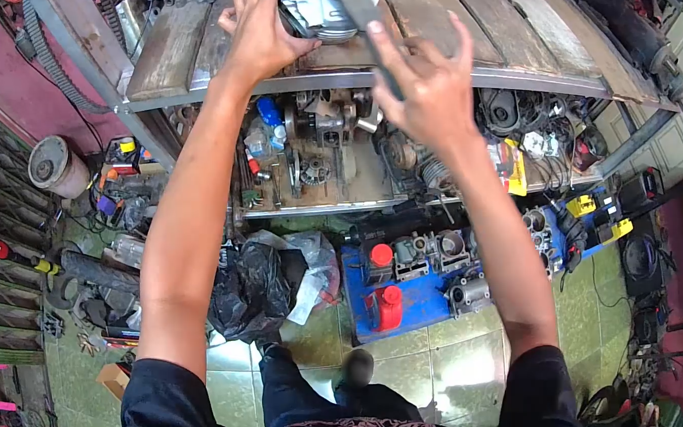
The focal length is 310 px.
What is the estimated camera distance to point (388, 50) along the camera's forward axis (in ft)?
0.898

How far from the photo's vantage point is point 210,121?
0.293 metres

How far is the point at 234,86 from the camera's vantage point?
0.303m

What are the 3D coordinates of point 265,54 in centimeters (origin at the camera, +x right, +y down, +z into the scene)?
(-8.1, -17.5, 30.6)

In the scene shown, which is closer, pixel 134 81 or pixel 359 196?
pixel 134 81

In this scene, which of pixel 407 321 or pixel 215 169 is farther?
pixel 407 321

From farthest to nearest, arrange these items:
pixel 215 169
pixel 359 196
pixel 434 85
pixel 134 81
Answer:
pixel 359 196
pixel 134 81
pixel 215 169
pixel 434 85

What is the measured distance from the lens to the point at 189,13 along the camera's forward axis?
1.359ft

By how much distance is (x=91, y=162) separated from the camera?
141.4 centimetres

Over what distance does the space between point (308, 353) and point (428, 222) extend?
778mm

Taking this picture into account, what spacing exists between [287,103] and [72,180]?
1348 millimetres

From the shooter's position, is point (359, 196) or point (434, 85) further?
point (359, 196)

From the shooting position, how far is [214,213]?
0.305 metres

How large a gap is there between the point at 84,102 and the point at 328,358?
4.113 ft

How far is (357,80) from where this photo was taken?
0.421m

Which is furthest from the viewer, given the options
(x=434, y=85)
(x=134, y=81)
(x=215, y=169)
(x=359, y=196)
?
(x=359, y=196)

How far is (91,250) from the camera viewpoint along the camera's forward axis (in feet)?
4.186

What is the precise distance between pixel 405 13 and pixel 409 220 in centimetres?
100.8

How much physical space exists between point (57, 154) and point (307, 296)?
1.464 metres

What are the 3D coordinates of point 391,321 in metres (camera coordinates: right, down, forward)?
(0.122, 0.256, 0.707)

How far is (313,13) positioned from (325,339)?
1.223 metres

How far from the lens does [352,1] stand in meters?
0.252

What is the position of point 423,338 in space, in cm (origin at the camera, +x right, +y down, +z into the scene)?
(37.0, 55.4, 127.4)
